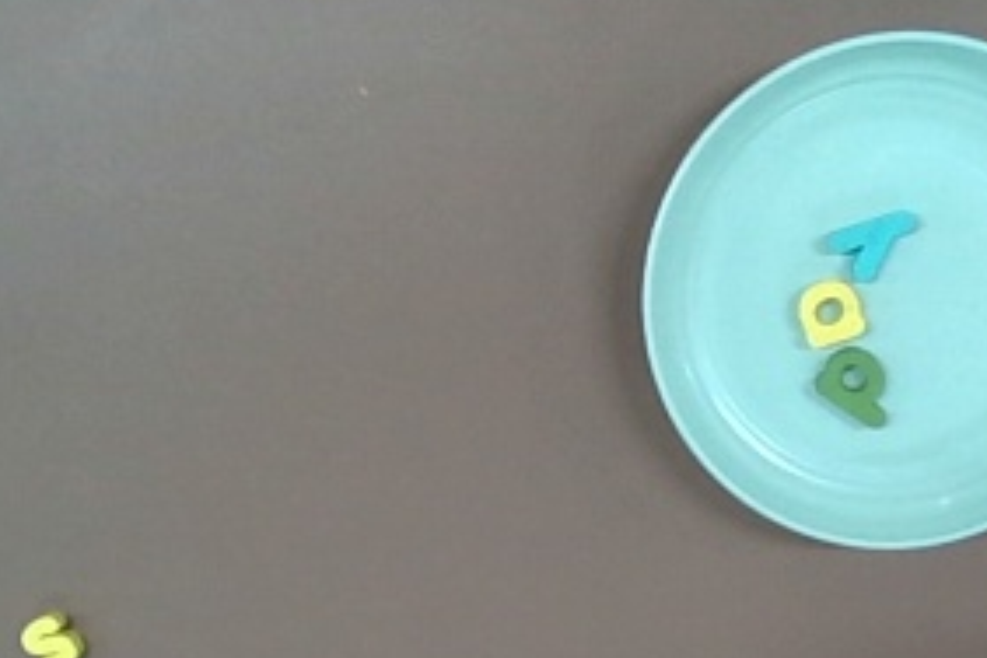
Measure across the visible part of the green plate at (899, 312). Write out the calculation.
Real size ~ 19.9 cm
Edge pixels: (899, 33), (899, 547)
Size in pixels = 547 - 33 = 514 px
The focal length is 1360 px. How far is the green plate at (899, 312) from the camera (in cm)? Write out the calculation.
Depth = focal length * real size / size in pixels = 1360 * 19.9 / 514 = 52.7 cm
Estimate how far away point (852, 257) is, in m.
0.54
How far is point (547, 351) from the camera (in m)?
0.55
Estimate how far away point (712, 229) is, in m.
0.53
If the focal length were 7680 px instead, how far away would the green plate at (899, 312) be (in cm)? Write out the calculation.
Depth = focal length * real size / size in pixels = 7680 * 19.9 / 514 = 297.3 cm
